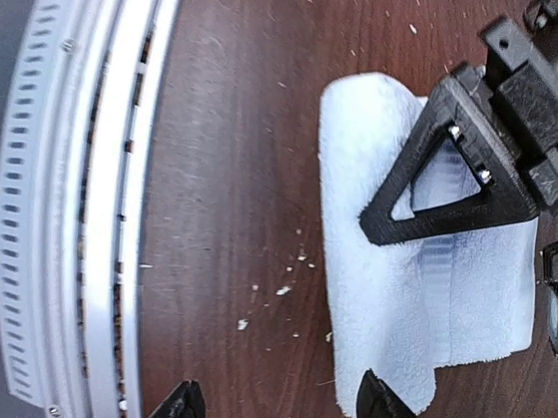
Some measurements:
Q: How much farther from the camera is the point at (x=120, y=221) than the point at (x=407, y=410)?
[A] 0.20 m [B] 0.51 m [C] 0.32 m [D] 0.13 m
A: D
Q: Give me the range from the camera to the point at (x=100, y=33).
[A] 0.19 m [B] 0.11 m
A: A
Q: The point at (x=309, y=311) is how far from the camera?
[A] 0.20 m [B] 0.39 m [C] 0.78 m [D] 0.10 m
A: A
Q: Which one is less deep in the scene, the point at (x=527, y=90) or the point at (x=22, y=412)?
[A] the point at (x=22, y=412) [B] the point at (x=527, y=90)
A: B
Q: what depth is the point at (x=120, y=245) at
[A] 0.20 m [B] 0.13 m [C] 0.30 m
A: A
Q: So how far is the point at (x=22, y=412) from the point at (x=120, y=245)?
[A] 0.19 m [B] 0.13 m
A: A
Q: Judging from the image, how far is the point at (x=100, y=33) from the point at (x=309, y=311)?
[A] 2.16 m [B] 0.49 m [C] 1.02 m [D] 0.23 m
A: D
